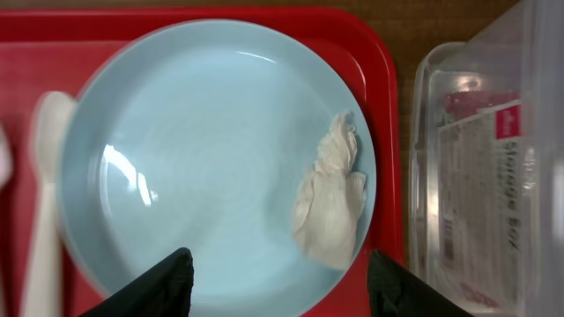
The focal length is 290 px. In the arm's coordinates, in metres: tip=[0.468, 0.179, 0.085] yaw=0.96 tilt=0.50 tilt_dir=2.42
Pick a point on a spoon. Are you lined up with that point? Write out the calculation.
Spoon: at (41, 303)
Where the gripper would land: (271, 221)
Gap right in the picture ≈ -0.138 m
Gap up in the picture ≈ -0.049 m
Picture right, in the arm's axes = (cos(yaw), sin(yaw)) = (cos(0.96), sin(0.96)) = (0.574, 0.819)
Picture up, in the arm's axes = (-sin(yaw), cos(yaw)) = (-0.819, 0.574)
Move = gap right * picture right + gap up * picture up = -0.138 * (0.574, 0.819) + (-0.049) * (-0.819, 0.574) = (-0.039, -0.141) m
Goal = tip + move = (0.468, 0.179) + (-0.039, -0.141) = (0.429, 0.038) m
Distance to move = sqrt((-0.039)^2 + (-0.141)^2) = 0.146 m
Lined up (within 0.02 m)? 0.146 >= 0.02, so no
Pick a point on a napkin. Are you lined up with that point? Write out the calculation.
Napkin: at (331, 192)
Where the gripper would land: (271, 221)
Gap right in the picture ≈ 0.034 m
Gap up in the picture ≈ 0.019 m
Picture right, in the arm's axes = (cos(yaw), sin(yaw)) = (cos(0.96), sin(0.96)) = (0.574, 0.819)
Picture up, in the arm's axes = (-sin(yaw), cos(yaw)) = (-0.819, 0.574)
Move = gap right * picture right + gap up * picture up = 0.034 * (0.574, 0.819) + 0.019 * (-0.819, 0.574) = (0.004, 0.039) m
Goal = tip + move = (0.468, 0.179) + (0.004, 0.039) = (0.472, 0.218) m
Distance to move = sqrt(0.004^2 + 0.039^2) = 0.039 m
Lined up (within 0.02 m)? 0.039 >= 0.02, so no
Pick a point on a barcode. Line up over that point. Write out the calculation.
Barcode: at (447, 223)
Where the gripper would land: (271, 221)
Gap right in the picture ≈ 0.093 m
Gap up in the picture ≈ 0.004 m
Picture right, in the arm's axes = (cos(yaw), sin(yaw)) = (cos(0.96), sin(0.96)) = (0.574, 0.819)
Picture up, in the arm's axes = (-sin(yaw), cos(yaw)) = (-0.819, 0.574)
Move = gap right * picture right + gap up * picture up = 0.093 * (0.574, 0.819) + 0.004 * (-0.819, 0.574) = (0.050, 0.078) m
Goal = tip + move = (0.468, 0.179) + (0.050, 0.078) = (0.518, 0.257) m
Distance to move = sqrt(0.050^2 + 0.078^2) = 0.093 m
Lined up before moving (within 0.02 m)? 0.093 >= 0.02, so no
